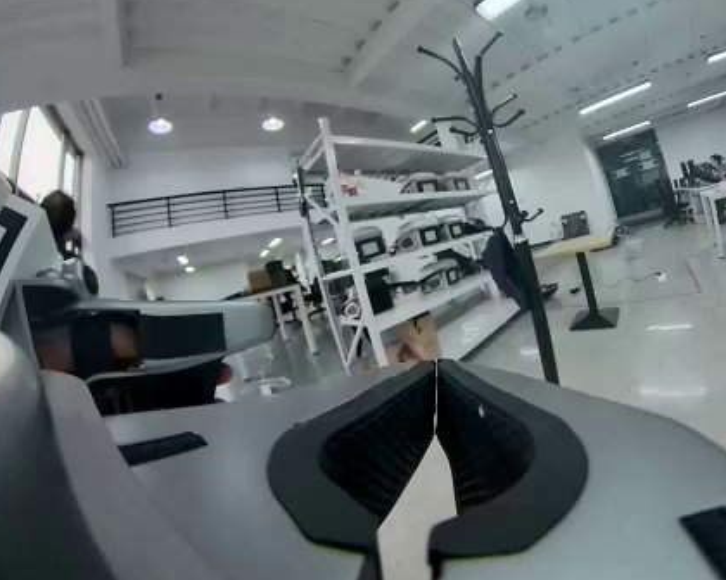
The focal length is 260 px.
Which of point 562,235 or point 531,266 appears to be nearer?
point 531,266

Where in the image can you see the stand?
(507,209)

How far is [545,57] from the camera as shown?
1.771 meters

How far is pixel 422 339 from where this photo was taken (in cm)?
189.0

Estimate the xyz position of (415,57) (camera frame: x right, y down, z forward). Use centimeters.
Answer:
(39.4, -226.8, 190.9)

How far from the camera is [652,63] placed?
1302 millimetres

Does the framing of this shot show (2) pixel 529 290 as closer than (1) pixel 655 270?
Yes

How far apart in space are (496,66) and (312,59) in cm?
209.5

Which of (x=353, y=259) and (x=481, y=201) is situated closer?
(x=353, y=259)

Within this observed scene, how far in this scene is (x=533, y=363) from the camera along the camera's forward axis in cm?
163.7

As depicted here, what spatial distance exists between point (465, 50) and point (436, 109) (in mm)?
934

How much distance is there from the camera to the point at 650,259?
216.6 centimetres

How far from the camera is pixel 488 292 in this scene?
3.032 m

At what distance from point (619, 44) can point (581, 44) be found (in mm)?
631

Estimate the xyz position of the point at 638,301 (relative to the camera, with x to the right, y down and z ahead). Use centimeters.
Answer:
(245.1, 24.7, 157.4)

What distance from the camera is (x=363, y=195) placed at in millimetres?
1629

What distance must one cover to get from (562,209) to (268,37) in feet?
17.609

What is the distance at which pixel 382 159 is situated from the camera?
6.505 ft
